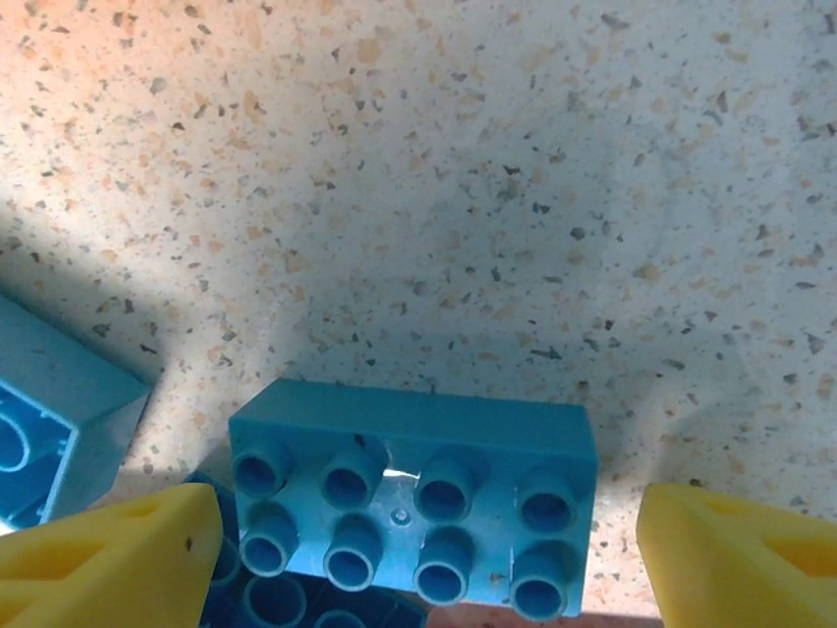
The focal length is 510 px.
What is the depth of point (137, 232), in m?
0.106
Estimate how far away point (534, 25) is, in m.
0.083
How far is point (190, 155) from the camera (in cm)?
10.0
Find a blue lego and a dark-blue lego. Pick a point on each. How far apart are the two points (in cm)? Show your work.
Blue lego: at (446, 497), depth ≈ 8.5 cm
Dark-blue lego: at (242, 601), depth ≈ 10.4 cm
Difference across the image ≈ 4.9 cm
Depth difference = 10.4 − 8.5 = 1.9 cm
Straight-line distance = √(difference across the image² + depth difference²) = √(4.9² + 1.9²) = 5.3 cm
